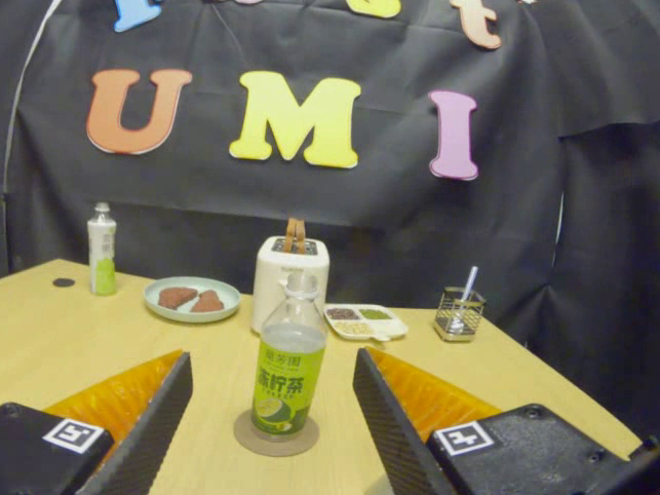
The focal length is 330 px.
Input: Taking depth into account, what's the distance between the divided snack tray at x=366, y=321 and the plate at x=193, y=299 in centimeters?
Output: Approx. 36.4 cm
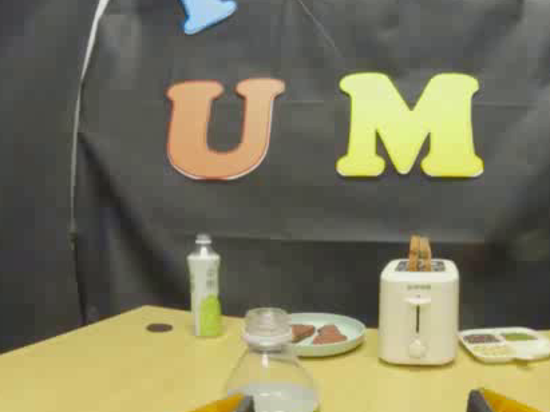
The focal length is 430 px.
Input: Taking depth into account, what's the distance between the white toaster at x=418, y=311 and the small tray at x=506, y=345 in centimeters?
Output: Approx. 18.5 cm
